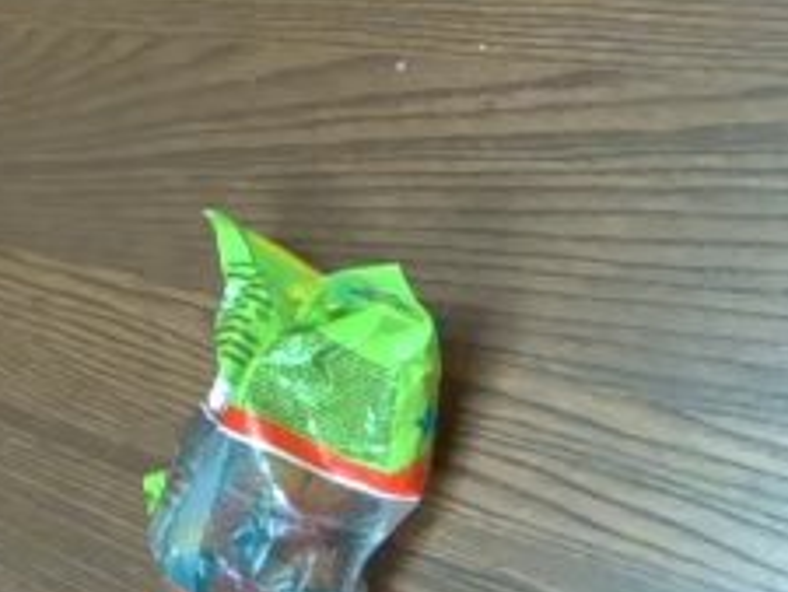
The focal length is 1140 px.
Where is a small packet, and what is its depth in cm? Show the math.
Pixel: (285, 492)
Endpoints: (186, 429), (424, 486)
Span in pixels = sqrt((424 - 186)^2 + (486 - 429)^2) = 245 px
True span ≈ 9.2 cm
Depth = focal length * true span / span in pixels = 1140 * 9.2 / 245 = 42.8 cm
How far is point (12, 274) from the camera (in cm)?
57.2
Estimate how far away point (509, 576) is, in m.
0.40
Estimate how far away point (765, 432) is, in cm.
37.1
